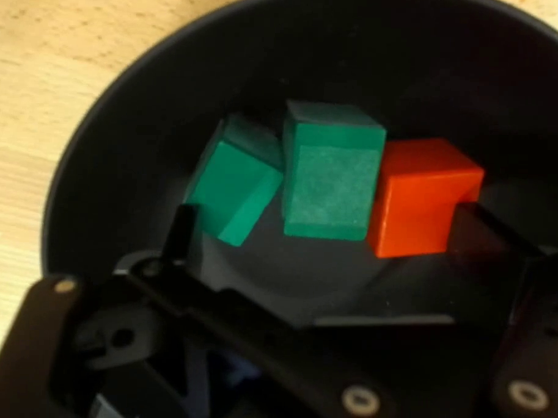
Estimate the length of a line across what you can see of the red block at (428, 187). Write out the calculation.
True size: about 4.4 cm
Edges: (415, 254), (438, 138)
Size in the image = sqrt((438 - 415)^2 + (254 - 138)^2) = 118 px
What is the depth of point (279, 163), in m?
0.149
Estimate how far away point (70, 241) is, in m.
0.143
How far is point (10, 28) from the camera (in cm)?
17.6
